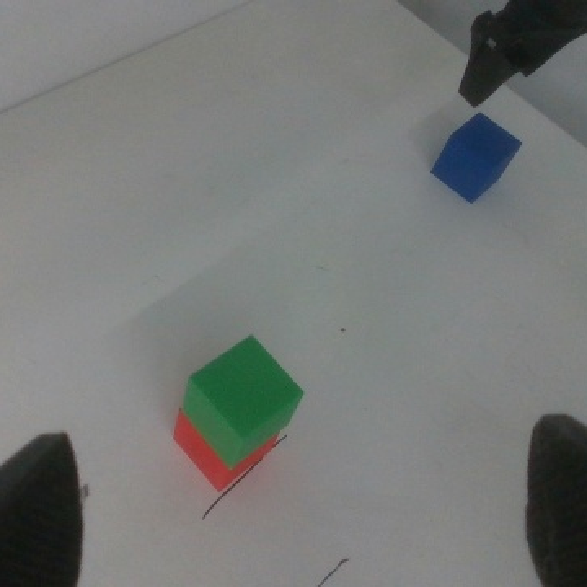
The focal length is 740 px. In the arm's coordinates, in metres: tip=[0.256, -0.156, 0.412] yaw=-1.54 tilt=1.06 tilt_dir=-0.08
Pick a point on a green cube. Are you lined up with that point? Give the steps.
Green cube: at (242, 392)
Where the gripper would land if lowered vertically: below the image
Gap right in the image: about 0.014 m
Gap up in the image: about 0.175 m
Image right, in the arm's axes = (cos(yaw), sin(yaw)) = (cos(-1.54), sin(-1.54)) = (0.031, -1.000)
Image up, in the arm's axes = (-sin(yaw), cos(yaw)) = (1.000, 0.031)
Move = gap right * image right + gap up * image up = 0.014 * (0.031, -1.000) + 0.175 * (1.000, 0.031) = (0.175, -0.009) m
Target = tip + move = (0.256, -0.156) + (0.175, -0.009) = (0.431, -0.165) m
Distance to move = sqrt(0.175^2 + (-0.009)^2) = 0.175 m
Lined up (within 0.02 m)? 0.175 >= 0.02, so no
